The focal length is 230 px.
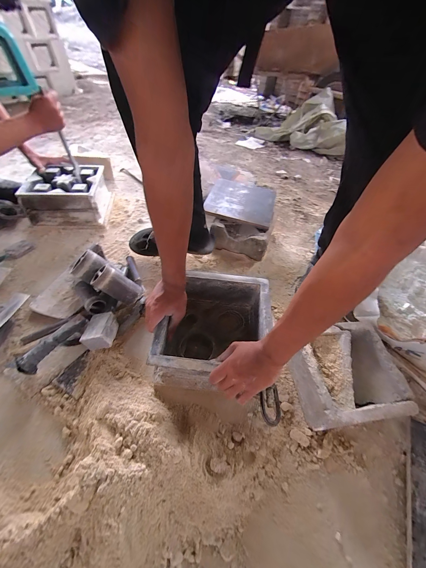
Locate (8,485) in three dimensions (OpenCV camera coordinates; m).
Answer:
(-0.342, 0.338, 0.377)

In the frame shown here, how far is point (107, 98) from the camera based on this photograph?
209.1 centimetres

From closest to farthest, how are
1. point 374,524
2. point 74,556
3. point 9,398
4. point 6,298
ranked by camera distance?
point 74,556
point 374,524
point 9,398
point 6,298

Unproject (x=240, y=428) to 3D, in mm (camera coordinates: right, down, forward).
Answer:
(55, 292, 453)

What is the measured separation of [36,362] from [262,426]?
0.474m

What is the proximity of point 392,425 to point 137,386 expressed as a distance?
0.567 meters

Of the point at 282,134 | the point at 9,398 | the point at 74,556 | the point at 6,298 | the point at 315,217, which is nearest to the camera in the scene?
the point at 74,556

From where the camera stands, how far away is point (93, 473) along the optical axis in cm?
33.3

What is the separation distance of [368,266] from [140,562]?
50.9cm

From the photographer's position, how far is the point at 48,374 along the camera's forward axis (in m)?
0.478

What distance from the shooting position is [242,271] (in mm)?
746

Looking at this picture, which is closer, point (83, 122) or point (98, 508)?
point (98, 508)

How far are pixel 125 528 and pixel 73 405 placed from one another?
225mm

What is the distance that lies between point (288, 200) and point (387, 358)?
833 millimetres

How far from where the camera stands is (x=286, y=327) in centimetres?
33.2

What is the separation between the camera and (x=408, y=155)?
162 mm

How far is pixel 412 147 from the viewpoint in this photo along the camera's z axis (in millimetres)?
160

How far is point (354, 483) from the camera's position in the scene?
0.420 m

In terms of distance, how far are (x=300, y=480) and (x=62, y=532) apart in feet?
1.278

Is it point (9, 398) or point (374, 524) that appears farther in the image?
point (9, 398)

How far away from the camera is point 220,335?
1.902 feet

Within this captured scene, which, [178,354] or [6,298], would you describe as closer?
[178,354]

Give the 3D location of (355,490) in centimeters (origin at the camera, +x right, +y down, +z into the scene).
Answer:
(26.2, 38.0, 41.4)
